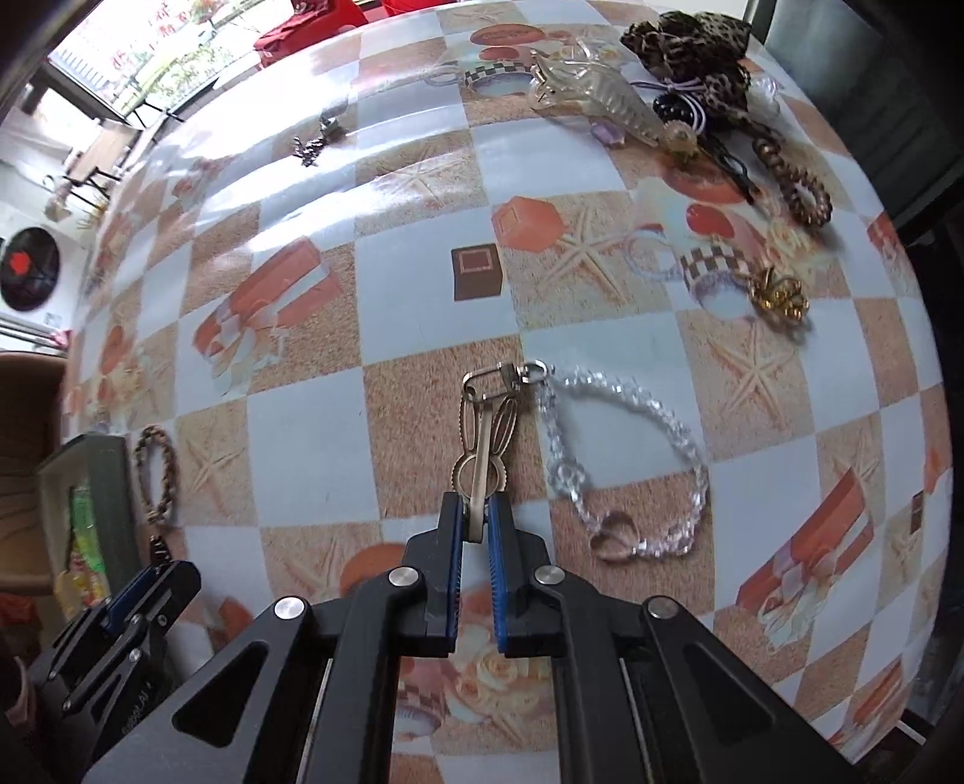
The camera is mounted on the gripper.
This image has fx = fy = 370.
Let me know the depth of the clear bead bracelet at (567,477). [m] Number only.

0.133

